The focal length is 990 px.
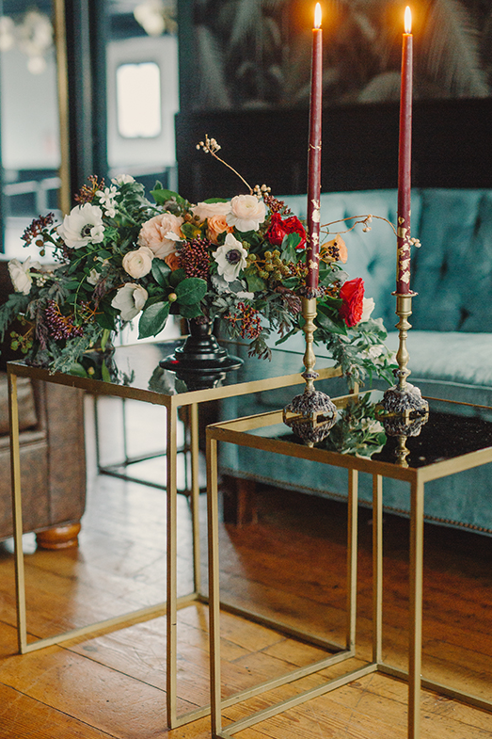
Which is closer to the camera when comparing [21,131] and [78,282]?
[78,282]

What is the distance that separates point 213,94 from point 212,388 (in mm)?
2705

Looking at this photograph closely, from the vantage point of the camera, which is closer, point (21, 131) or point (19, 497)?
point (19, 497)

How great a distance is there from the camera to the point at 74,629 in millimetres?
2130

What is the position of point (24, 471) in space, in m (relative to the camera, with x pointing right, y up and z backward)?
(-0.57, -0.26, -2.54)

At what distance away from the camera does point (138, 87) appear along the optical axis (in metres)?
4.89

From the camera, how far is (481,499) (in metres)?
2.26

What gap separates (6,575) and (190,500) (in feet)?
2.41

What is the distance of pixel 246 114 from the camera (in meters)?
4.03

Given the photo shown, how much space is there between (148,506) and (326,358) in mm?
1238

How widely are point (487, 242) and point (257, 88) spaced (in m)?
1.43

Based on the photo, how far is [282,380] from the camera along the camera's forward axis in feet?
6.02

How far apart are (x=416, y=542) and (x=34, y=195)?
170 inches

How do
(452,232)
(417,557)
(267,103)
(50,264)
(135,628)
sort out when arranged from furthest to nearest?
(267,103) > (452,232) > (50,264) > (135,628) > (417,557)

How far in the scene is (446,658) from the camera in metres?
1.95

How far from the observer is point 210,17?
409 centimetres

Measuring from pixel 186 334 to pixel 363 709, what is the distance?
92 centimetres

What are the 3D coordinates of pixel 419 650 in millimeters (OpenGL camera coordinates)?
(236, -383, -1332)

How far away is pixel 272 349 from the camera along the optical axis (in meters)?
2.11

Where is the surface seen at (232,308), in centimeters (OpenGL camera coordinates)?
(-2, 11, -176)

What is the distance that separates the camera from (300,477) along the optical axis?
2612 mm

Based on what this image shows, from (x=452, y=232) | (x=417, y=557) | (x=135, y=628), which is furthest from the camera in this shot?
(x=452, y=232)

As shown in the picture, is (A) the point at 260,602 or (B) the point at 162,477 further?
(B) the point at 162,477
